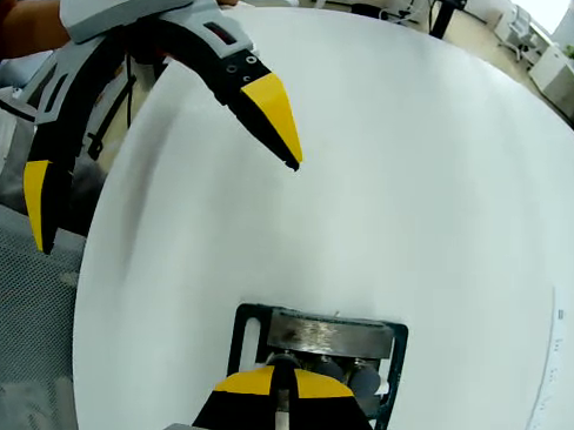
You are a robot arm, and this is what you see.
Does the gap between the lens and the vise near (318, 333) exceed 310 mm?
[A] Yes
[B] No
=> [B]
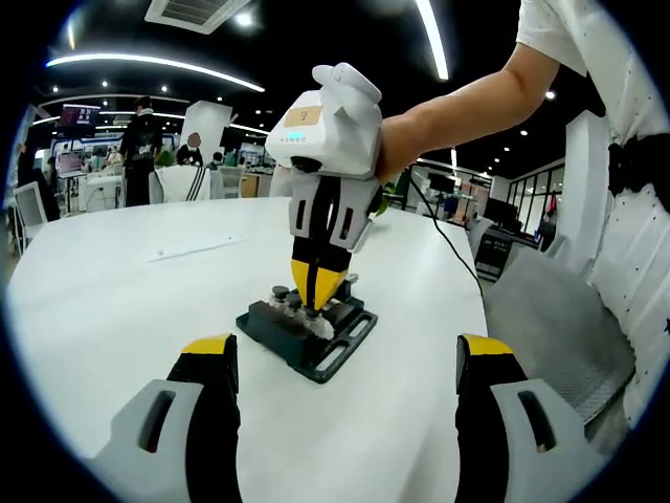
Does the gap between the lens and pixel (445, 272) exceed 400 mm?
[A] No
[B] Yes
=> [B]
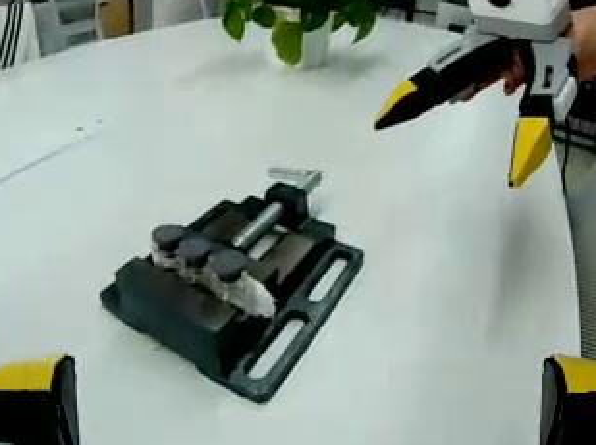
Does the gap between the lens and the vise near (234, 284) exceed 290 mm?
[A] No
[B] Yes
=> [A]
